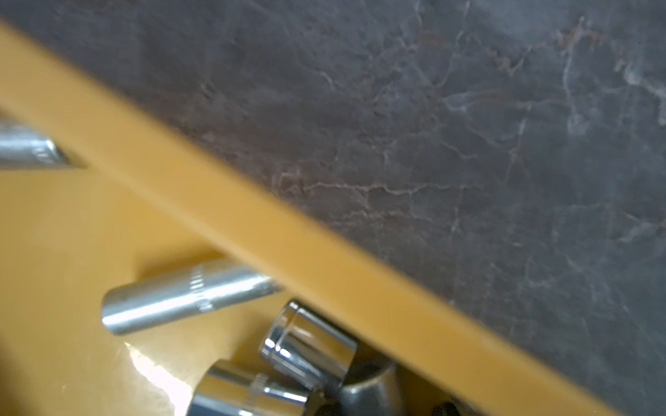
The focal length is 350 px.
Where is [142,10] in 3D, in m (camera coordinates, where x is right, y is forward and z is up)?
(-0.049, 0.105, 0.049)

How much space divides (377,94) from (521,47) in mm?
41

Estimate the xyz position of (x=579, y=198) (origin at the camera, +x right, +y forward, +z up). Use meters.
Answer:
(0.069, 0.088, 0.002)

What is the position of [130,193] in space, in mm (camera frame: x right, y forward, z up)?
(-52, 102, 3)

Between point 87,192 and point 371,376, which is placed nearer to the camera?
point 371,376

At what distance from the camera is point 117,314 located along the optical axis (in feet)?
0.305

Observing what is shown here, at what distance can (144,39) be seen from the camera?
0.105 metres

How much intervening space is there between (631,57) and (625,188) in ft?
0.109

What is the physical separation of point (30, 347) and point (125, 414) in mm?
31

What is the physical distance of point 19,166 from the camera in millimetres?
96

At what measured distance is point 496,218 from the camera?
9.2cm

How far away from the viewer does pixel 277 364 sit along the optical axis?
0.276ft

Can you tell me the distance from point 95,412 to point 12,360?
0.026 meters

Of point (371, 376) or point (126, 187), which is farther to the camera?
point (126, 187)

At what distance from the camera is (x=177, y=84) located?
10.4cm

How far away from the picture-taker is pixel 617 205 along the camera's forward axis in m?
0.086

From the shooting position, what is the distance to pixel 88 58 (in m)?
0.108

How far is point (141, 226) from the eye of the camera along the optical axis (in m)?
0.102

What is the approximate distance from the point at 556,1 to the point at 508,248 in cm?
6.3
